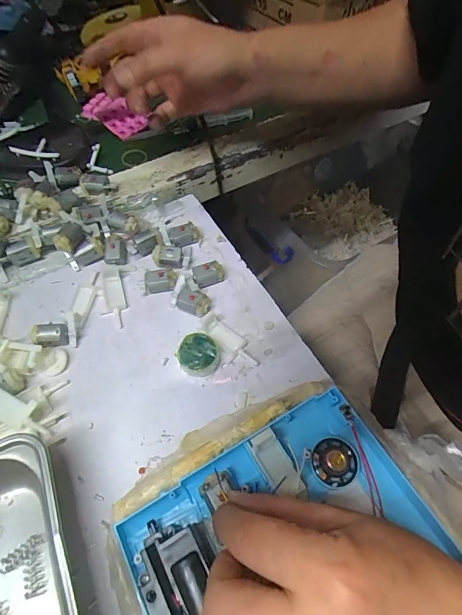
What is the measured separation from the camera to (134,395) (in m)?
0.294

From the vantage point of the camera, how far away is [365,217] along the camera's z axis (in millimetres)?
1046

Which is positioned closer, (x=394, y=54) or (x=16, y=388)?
(x=16, y=388)

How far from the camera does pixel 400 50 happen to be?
0.350 meters

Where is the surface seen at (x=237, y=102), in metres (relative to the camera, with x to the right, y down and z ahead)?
(0.006, -0.192, 0.344)

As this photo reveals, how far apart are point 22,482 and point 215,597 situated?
16.6 cm

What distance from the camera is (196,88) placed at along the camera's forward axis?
1.066 feet

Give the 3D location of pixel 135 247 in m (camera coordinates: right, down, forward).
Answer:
(-0.093, -0.058, 0.356)

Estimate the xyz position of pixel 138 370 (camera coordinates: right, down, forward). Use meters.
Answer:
(-0.077, 0.052, 0.306)

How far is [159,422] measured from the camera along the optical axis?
0.283m

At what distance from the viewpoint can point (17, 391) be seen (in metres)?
0.285

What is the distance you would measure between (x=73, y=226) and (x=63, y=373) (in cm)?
13.5

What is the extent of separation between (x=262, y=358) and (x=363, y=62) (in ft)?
0.967

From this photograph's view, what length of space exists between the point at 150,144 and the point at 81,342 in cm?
27.1

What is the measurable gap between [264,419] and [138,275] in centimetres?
18.8

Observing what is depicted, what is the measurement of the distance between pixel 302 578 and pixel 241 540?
3.0cm

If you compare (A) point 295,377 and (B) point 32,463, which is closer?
(B) point 32,463

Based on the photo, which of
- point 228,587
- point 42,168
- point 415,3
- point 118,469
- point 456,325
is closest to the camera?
point 228,587

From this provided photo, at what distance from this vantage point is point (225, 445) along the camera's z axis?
0.236 meters

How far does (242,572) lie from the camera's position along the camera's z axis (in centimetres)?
16.2

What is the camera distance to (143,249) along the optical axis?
358 mm

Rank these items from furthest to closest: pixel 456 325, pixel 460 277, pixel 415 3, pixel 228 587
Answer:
pixel 415 3, pixel 456 325, pixel 460 277, pixel 228 587

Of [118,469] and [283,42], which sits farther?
[283,42]
